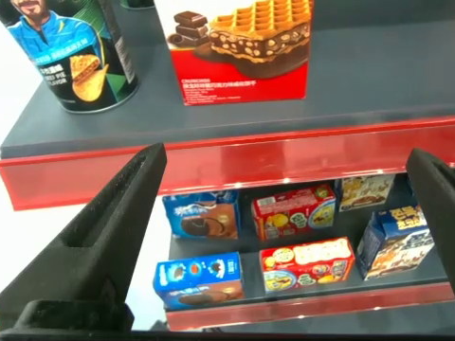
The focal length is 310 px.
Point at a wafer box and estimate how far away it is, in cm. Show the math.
Position in the image: (239, 47)
Edge pixels: (171, 52), (309, 52)
Span in pixels = 309 - 171 = 138 px
Real span ≈ 9.4 cm
Distance from the camera = focal length × real span / span in pixels = 310 × 9.4 / 138 = 21.1 cm
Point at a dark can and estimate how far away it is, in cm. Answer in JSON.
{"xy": [77, 57], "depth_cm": 20.7}
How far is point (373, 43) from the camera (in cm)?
29.4
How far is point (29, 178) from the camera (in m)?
0.22
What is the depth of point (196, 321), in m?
0.53
